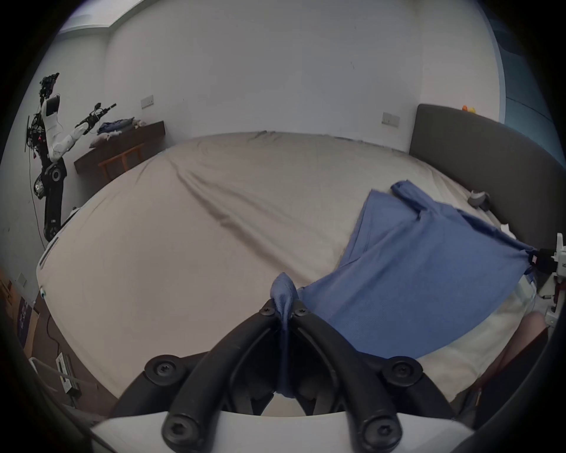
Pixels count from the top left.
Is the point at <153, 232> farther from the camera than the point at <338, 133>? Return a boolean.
False
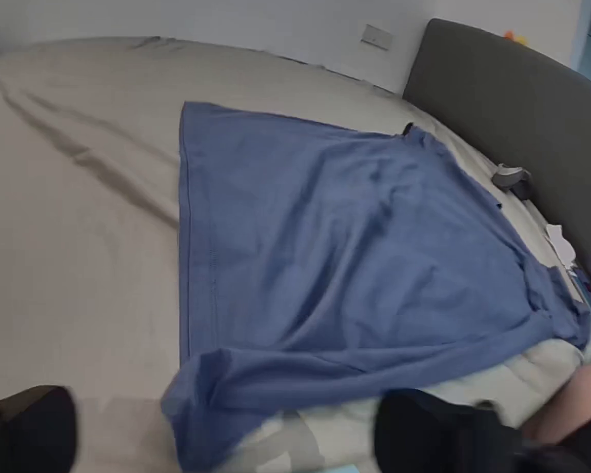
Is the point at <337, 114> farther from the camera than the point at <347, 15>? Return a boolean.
False
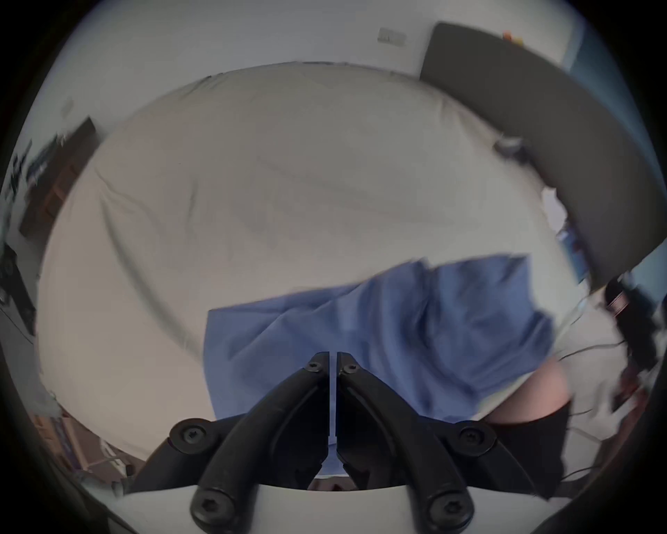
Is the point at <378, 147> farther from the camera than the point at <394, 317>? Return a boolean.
True
